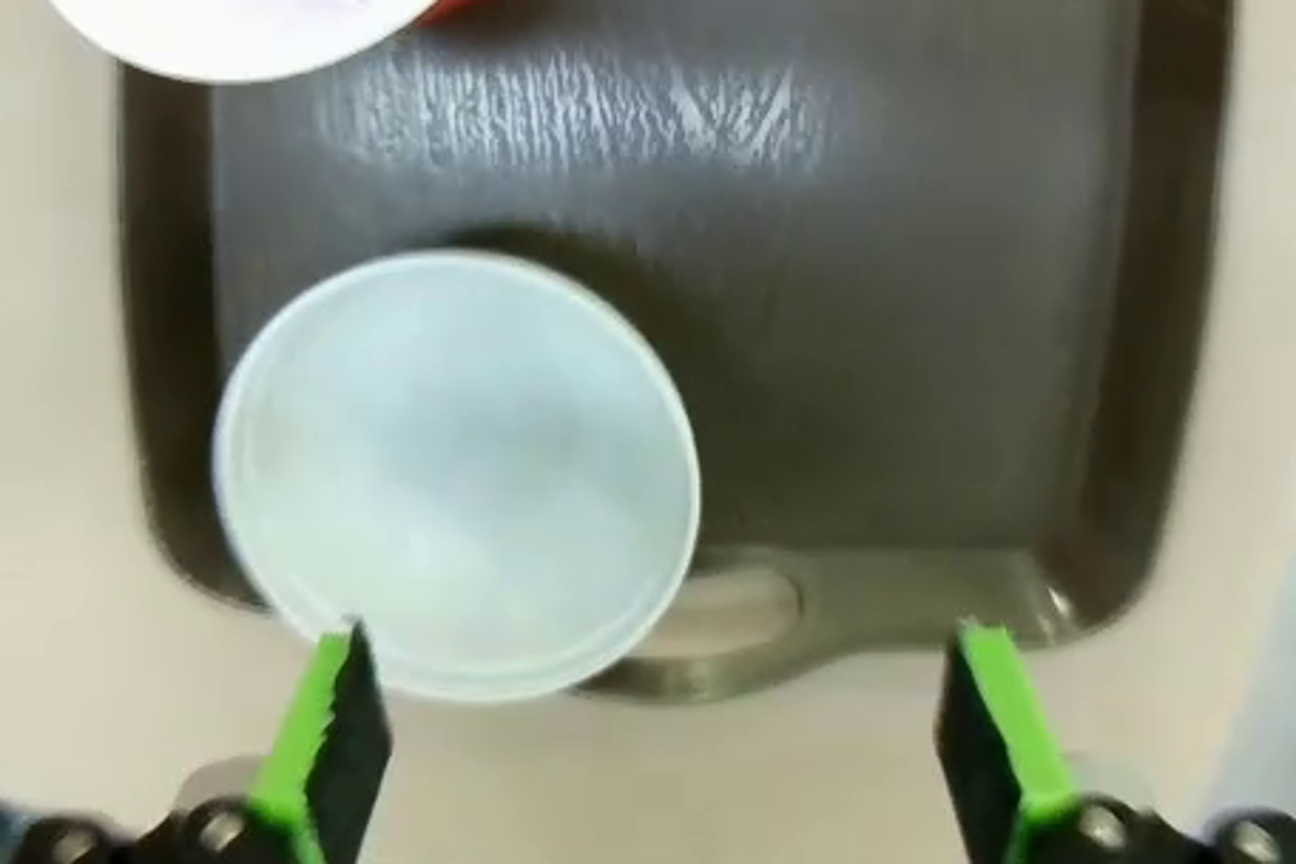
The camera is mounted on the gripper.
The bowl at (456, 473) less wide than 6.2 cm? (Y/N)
N
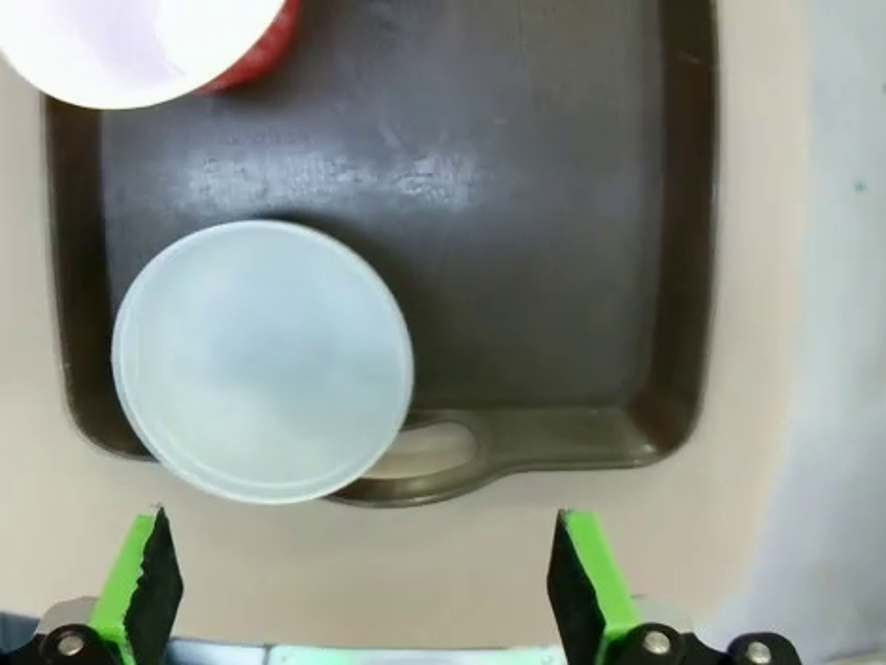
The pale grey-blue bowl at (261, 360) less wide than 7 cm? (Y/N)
N
